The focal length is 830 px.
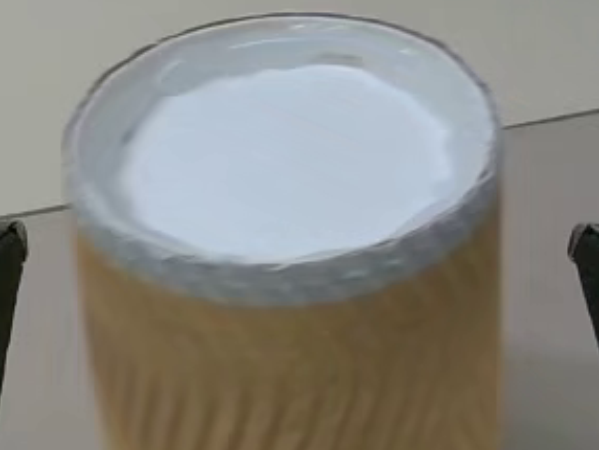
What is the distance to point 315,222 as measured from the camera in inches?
3.48

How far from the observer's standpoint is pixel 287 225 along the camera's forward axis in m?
0.088

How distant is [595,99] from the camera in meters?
0.236

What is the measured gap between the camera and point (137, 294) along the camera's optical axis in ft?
0.292

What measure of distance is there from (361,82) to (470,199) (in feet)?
0.087

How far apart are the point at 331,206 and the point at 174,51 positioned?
3.8 centimetres

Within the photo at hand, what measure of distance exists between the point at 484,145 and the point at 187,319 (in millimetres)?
39

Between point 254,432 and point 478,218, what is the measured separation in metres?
0.035

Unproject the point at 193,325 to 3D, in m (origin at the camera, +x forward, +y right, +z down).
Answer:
(0.088, -0.011, 0.011)

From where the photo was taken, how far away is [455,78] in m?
0.105

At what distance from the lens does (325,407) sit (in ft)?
0.305

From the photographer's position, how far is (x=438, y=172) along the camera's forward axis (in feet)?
0.306

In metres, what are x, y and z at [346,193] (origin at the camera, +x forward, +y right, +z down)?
(0.092, 0.005, -0.003)

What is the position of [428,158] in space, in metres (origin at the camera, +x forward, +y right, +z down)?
(0.096, 0.014, -0.008)

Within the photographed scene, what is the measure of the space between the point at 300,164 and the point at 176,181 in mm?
14

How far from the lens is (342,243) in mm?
86

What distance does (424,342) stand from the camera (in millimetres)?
94
